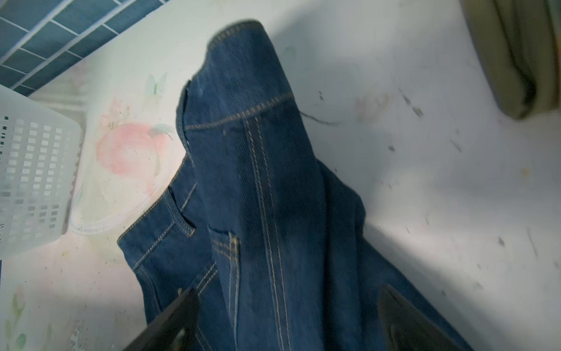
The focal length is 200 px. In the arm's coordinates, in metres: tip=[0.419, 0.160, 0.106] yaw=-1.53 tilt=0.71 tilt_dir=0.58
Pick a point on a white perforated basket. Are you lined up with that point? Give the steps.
White perforated basket: at (49, 152)
Going straight down, the gripper lands at: (306, 272)
Gap right in the image ≈ -0.412 m
Gap up in the image ≈ 0.121 m
Image right, in the arm's axes = (cos(yaw), sin(yaw)) = (cos(-1.53), sin(-1.53)) = (0.041, -0.999)
Image up, in the arm's axes = (-sin(yaw), cos(yaw)) = (0.999, 0.041)
Move = gap right × image right + gap up × image up = -0.412 × (0.041, -0.999) + 0.121 × (0.999, 0.041) = (0.104, 0.417) m
New position = tip + move = (0.419, 0.160) + (0.104, 0.417) = (0.523, 0.577) m
Distance to move = √(0.104² + 0.417²) = 0.430 m
Lined up (within 0.02 m)? 0.430 ≥ 0.02, so no
